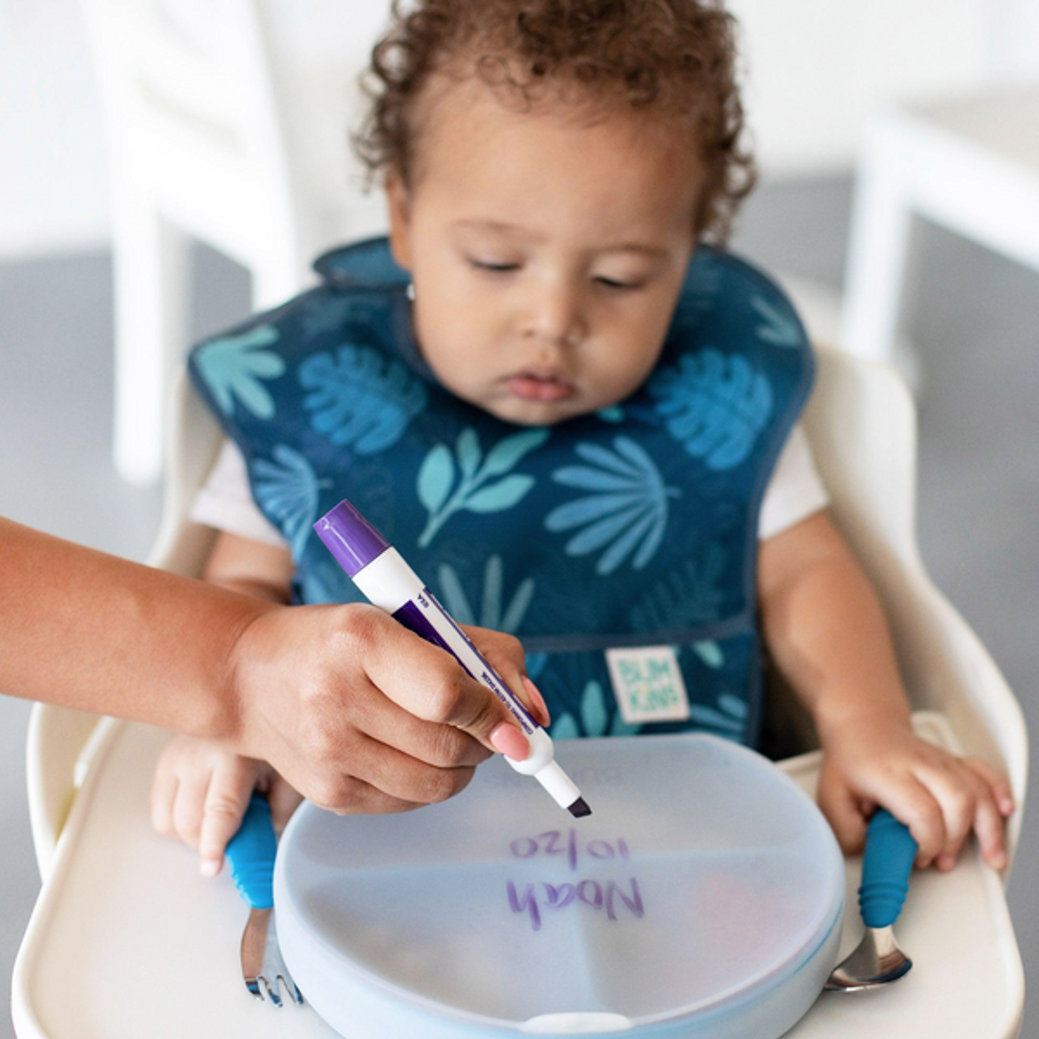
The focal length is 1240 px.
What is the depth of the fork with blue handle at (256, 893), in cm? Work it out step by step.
Opposite edges: (248, 804), (281, 1006)
True size ~ 10.3 cm
Size in pixels = sqrt((281 - 248)**2 + (1006 - 804)**2) = 205 px
Depth = focal length * true size / size in pixels = 1240 * 10.3 / 205 = 62.3 cm
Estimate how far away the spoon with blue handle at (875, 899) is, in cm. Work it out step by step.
Opposite edges: (885, 809), (837, 990)
True size ~ 9.7 cm
Size in pixels = sqrt((885 - 837)**2 + (990 - 809)**2) = 187 px
Depth = focal length * true size / size in pixels = 1240 * 9.7 / 187 = 64.3 cm
